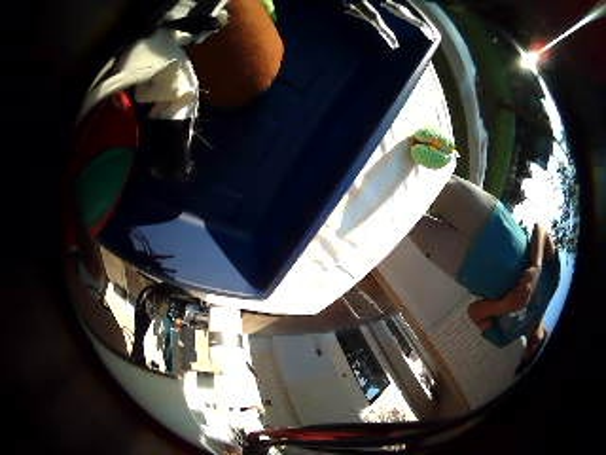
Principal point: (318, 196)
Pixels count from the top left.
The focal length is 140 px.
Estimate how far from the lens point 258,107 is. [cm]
16.5 centimeters.
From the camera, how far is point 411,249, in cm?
147.9 centimeters.
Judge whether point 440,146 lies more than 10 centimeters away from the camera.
Yes.
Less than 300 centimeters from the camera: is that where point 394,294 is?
Yes.
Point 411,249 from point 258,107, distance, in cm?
191.8 centimeters.
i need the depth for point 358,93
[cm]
14.3 centimeters.
